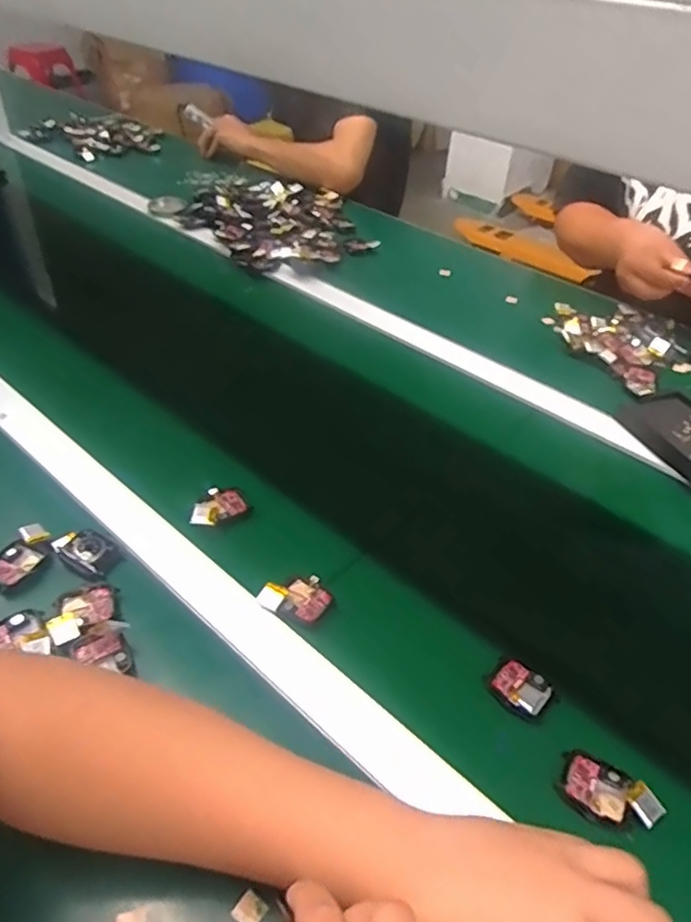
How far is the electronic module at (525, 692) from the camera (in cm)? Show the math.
Edge pixels: (492, 672), (546, 707)
Real span ≈ 4.6 cm
Apparent span = √((546 - 492)² + (707 - 672)²) = 64 px
Focal length ≈ 630 px
Distance from the camera = focal length · real span / apparent span = 630 · 4.6 / 64 = 45.3 cm
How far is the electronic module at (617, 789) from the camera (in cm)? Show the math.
Edge pixels: (564, 763), (665, 815)
Real span ≈ 7.2 cm
Apparent span = √((665 - 564)² + (815 - 763)²) = 114 px
Distance from the camera = focal length · real span / apparent span = 630 · 7.2 / 114 = 39.8 cm
